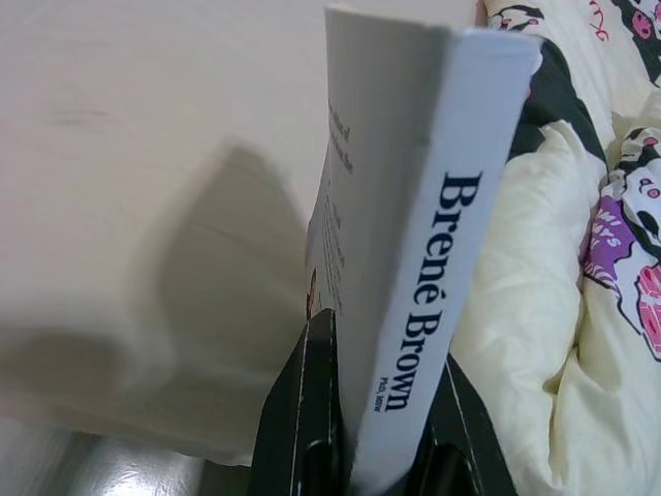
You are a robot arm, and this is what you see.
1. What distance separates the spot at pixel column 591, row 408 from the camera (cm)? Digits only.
23.1
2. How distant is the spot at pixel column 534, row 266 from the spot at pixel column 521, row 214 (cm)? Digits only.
4.8
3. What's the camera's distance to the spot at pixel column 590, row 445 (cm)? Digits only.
22.4
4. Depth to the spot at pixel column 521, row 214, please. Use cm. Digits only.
33.4
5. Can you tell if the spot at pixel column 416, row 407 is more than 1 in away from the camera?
Yes.
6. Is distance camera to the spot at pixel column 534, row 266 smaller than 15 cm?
No.
